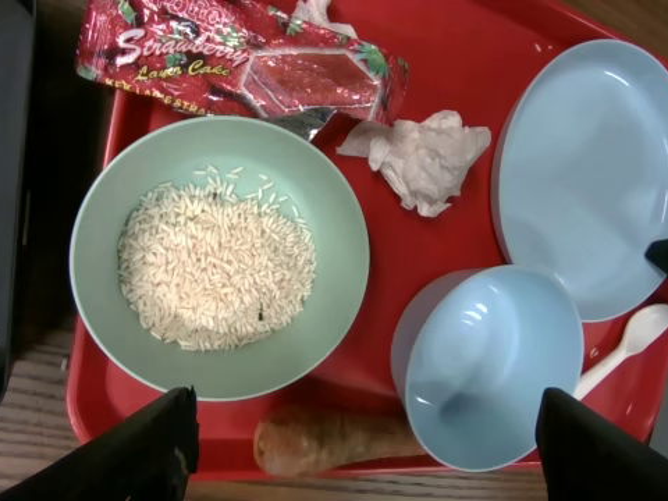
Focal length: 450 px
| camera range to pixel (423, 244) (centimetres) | 27 |
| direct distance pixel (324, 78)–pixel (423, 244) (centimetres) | 12 |
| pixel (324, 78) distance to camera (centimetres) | 20 |
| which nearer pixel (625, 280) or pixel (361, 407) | pixel (361, 407) |
